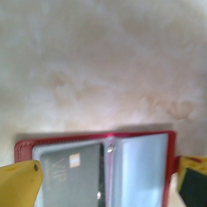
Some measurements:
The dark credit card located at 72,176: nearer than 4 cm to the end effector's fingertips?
no

